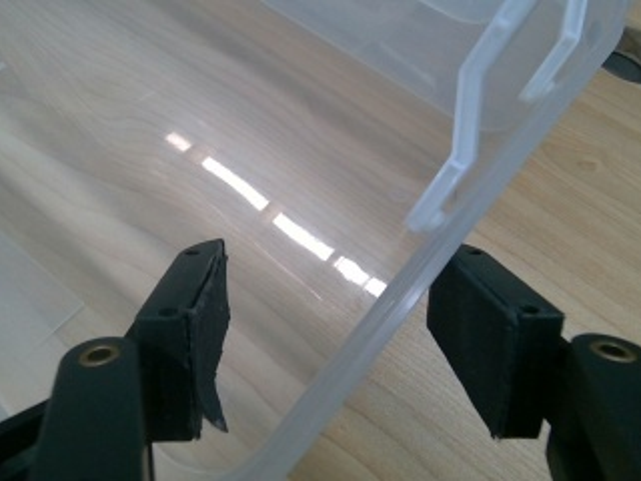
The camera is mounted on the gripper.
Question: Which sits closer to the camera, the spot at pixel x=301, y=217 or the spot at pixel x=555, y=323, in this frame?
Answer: the spot at pixel x=555, y=323

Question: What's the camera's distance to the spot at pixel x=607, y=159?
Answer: approx. 23.2 centimetres

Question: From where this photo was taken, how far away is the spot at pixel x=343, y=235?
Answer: approx. 19.7 centimetres

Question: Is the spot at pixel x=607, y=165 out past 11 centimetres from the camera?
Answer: yes

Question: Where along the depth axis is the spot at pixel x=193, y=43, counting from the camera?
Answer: approx. 24.5 centimetres

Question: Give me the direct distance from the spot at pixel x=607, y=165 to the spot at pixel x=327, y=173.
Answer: approx. 14.4 centimetres

